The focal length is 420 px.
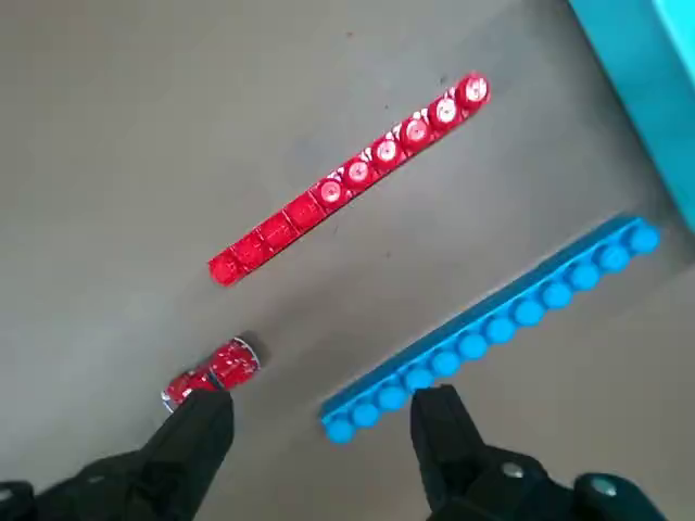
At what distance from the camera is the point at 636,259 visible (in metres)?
0.451

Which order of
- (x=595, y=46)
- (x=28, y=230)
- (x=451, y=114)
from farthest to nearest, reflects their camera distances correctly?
1. (x=28, y=230)
2. (x=595, y=46)
3. (x=451, y=114)

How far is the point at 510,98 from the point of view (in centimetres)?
42.3

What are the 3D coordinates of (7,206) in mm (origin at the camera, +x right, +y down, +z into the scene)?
(-362, -61, 439)

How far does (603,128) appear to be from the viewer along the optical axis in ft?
1.404

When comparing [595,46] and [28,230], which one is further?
[28,230]

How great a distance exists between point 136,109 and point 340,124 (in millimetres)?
208

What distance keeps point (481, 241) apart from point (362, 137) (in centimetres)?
16.7

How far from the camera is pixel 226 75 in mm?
418

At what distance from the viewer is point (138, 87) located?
41.9cm

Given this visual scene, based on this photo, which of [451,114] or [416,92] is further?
[416,92]

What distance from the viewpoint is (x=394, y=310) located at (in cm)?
46.0

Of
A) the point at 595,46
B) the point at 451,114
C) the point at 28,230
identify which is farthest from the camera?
the point at 28,230

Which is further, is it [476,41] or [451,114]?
[476,41]

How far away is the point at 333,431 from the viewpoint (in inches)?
16.84

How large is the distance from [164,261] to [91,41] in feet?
0.746

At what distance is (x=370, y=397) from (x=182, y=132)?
0.333m

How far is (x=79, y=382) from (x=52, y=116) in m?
0.289

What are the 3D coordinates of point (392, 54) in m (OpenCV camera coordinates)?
(0.041, -0.209, 0.416)

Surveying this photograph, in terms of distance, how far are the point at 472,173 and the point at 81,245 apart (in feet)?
1.382

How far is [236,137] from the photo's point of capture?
42.8 cm

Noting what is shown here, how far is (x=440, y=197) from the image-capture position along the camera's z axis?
440mm

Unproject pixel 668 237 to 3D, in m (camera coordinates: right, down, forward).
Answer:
(0.341, -0.030, 0.447)
